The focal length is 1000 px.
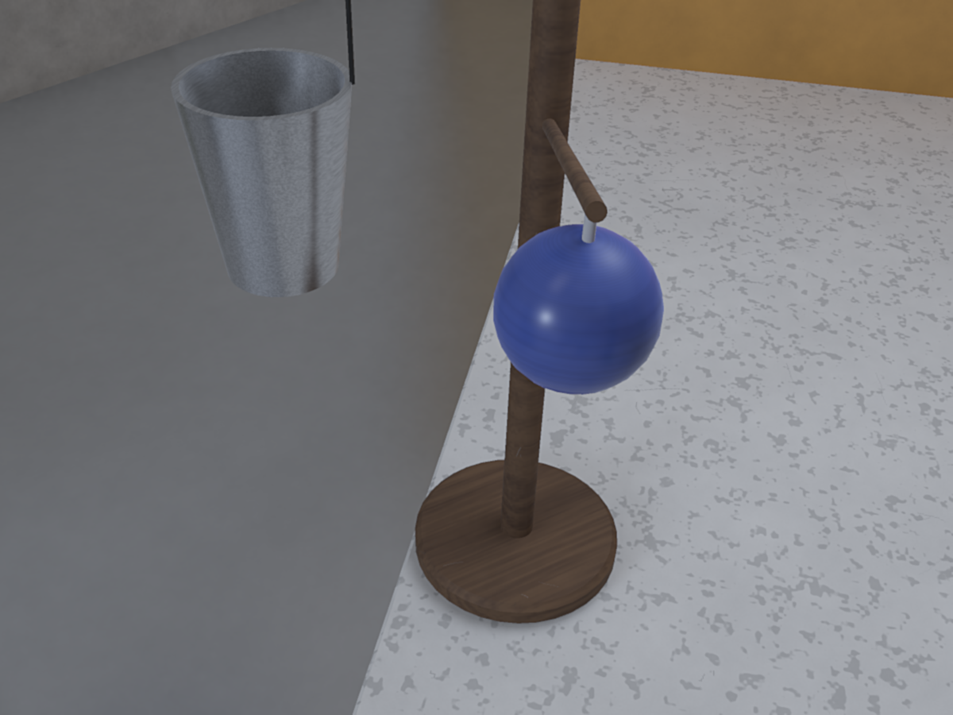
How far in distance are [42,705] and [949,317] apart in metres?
1.03

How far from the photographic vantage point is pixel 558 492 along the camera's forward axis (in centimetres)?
52.7

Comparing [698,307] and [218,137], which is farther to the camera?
[698,307]

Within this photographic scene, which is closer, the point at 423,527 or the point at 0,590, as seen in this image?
the point at 423,527

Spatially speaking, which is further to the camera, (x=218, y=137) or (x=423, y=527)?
(x=423, y=527)

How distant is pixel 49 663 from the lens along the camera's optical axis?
1.18 meters

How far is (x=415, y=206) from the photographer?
2.05 metres

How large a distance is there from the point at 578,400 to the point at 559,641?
176 millimetres

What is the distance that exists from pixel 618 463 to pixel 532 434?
12.2 cm

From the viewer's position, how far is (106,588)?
1.27 m

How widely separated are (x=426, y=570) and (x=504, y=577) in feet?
0.13

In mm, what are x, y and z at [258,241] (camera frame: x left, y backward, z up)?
(91, -419, 48)

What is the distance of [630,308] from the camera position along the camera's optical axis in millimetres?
234

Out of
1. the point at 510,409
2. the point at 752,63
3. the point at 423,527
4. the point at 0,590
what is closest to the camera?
the point at 510,409

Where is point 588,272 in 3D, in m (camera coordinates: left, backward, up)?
(-0.026, -0.233, 0.020)

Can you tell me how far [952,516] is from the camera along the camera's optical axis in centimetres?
54.0

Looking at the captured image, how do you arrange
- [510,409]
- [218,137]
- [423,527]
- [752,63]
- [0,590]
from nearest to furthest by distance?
[218,137] → [510,409] → [423,527] → [752,63] → [0,590]

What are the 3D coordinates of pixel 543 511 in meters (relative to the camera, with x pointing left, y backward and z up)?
(-0.035, -0.516, -0.079)

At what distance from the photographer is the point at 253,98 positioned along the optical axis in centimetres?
44.0

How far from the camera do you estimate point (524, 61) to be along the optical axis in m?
2.66

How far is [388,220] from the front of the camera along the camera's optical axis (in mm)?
2001

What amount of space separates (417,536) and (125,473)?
3.424 ft

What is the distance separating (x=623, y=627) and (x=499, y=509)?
0.09 metres
